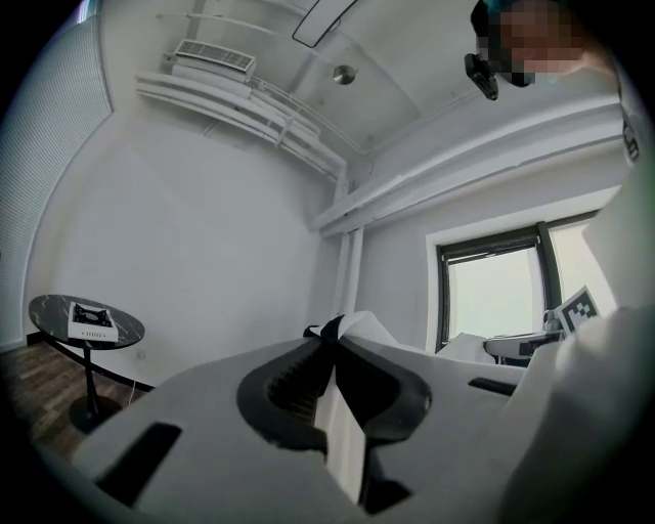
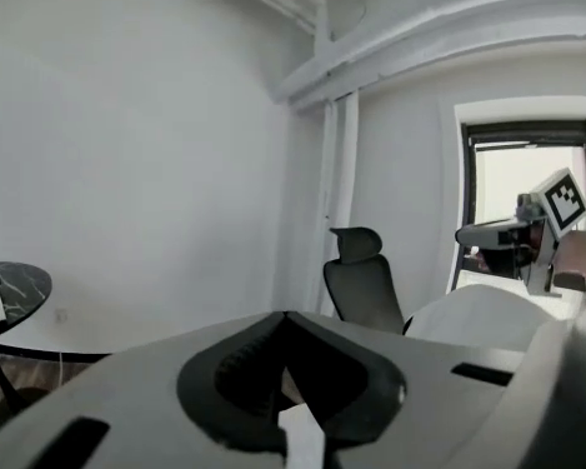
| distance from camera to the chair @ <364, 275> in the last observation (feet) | 2.8 |
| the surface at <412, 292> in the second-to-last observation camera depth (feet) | 3.8 |
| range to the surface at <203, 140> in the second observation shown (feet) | 3.5 |
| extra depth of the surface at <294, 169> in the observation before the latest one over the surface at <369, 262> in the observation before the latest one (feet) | 1.0 |
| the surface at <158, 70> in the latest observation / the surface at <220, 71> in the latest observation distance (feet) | 1.5 |
